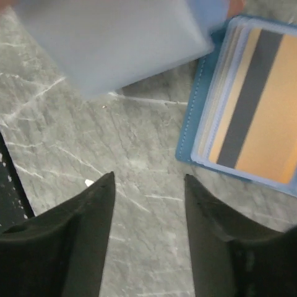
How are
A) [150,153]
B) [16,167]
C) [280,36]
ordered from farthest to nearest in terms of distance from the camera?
1. [16,167]
2. [150,153]
3. [280,36]

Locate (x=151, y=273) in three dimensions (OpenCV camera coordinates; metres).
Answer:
(0.003, 0.112, 0.241)

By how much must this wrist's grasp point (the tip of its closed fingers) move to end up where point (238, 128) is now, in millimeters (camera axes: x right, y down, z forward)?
(57, -30, 18)

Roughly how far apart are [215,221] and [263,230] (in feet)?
0.046

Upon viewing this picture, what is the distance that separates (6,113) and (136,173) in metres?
0.127

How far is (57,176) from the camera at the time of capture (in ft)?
0.792

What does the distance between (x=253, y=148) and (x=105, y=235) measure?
106 mm

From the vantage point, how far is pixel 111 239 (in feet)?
0.799

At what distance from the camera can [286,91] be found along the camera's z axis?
0.154 m

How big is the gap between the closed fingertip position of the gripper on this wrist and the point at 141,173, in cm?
6.6

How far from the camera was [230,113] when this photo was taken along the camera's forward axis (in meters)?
0.166

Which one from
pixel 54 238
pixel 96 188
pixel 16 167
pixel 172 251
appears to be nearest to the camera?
pixel 54 238

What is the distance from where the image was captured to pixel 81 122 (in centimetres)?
21.8

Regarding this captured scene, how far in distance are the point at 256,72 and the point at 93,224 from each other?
0.405 feet

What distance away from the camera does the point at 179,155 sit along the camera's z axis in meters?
0.197

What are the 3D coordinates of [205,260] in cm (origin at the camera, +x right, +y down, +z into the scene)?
(1.7, 3.4, 8.2)

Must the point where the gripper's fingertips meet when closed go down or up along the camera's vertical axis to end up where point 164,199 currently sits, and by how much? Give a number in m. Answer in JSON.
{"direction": "down", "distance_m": 0.023}

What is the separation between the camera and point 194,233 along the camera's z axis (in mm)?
104

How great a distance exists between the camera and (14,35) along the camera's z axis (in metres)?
0.214

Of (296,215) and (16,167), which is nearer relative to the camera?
(296,215)

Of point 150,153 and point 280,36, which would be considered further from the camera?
point 150,153

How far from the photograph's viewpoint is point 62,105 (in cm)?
21.9

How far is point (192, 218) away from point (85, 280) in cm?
4.7

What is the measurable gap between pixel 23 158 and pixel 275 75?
0.705 ft

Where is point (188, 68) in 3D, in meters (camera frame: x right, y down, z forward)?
(0.028, -0.054, 0.181)

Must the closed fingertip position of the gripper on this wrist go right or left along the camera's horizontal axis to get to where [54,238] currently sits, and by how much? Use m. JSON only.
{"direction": "left", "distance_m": 0.023}
